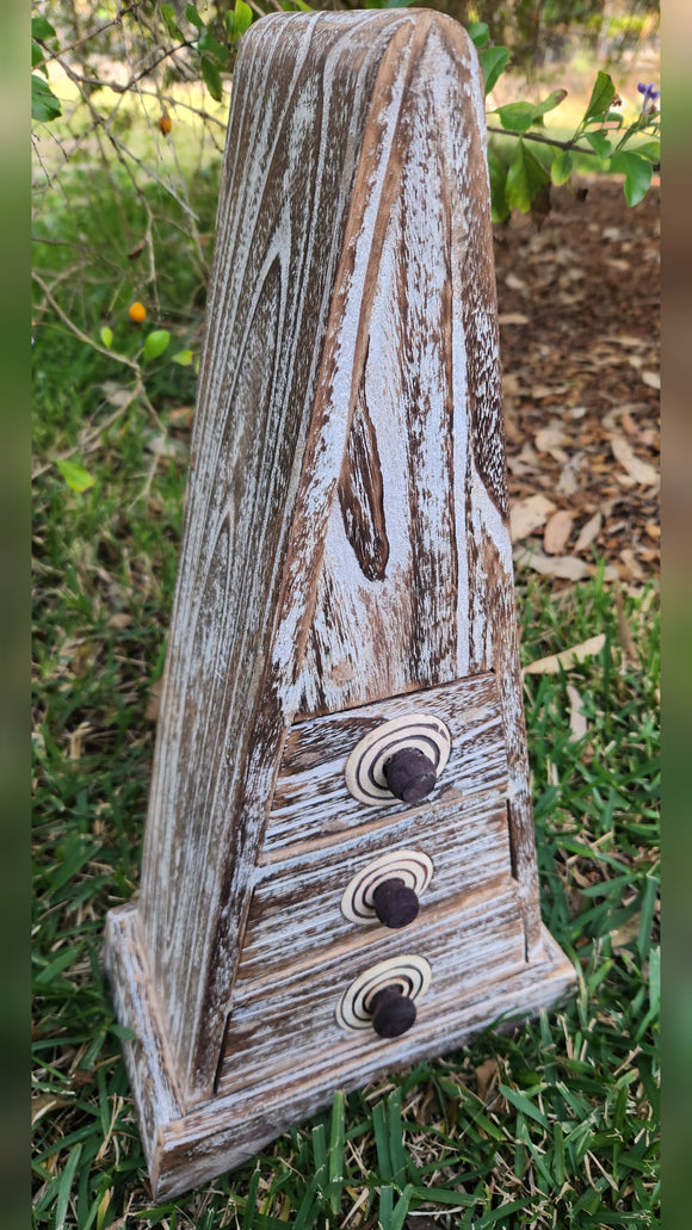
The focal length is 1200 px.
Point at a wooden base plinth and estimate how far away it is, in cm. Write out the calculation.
Pixel: (297, 1094)
Edge pixels: (135, 1094), (570, 987)
Apparent span = sqrt((570 - 135)**2 + (1094 - 987)**2) = 448 px
Real span ~ 22.3 cm
Distance from the camera = focal length * real span / apparent span = 1200 * 22.3 / 448 = 59.7 cm
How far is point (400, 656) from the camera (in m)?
0.50
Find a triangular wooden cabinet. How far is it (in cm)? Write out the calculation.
Pixel: (338, 622)
Edge pixels: (295, 1120), (381, 18)
Apparent span = sqrt((381 - 295)**2 + (1120 - 18)**2) = 1105 px
Real span ~ 46.4 cm
Distance from the camera = focal length * real span / apparent span = 1200 * 46.4 / 1105 = 50.4 cm
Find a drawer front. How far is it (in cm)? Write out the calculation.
Pixel: (317, 993)
Edge pixels: (221, 1062), (519, 921)
Apparent span = sqrt((519 - 221)**2 + (1062 - 921)**2) = 330 px
Real span ~ 16.2 cm
Distance from the camera = focal length * real span / apparent span = 1200 * 16.2 / 330 = 58.9 cm
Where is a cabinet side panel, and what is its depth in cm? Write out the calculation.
Pixel: (243, 494)
Edge pixels: (185, 1093), (310, 23)
Apparent span = sqrt((310 - 185)**2 + (1093 - 23)**2) = 1077 px
Real span ~ 43.9 cm
Distance from the camera = focal length * real span / apparent span = 1200 * 43.9 / 1077 = 48.9 cm
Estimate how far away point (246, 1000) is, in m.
0.55
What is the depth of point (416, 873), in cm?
56.8
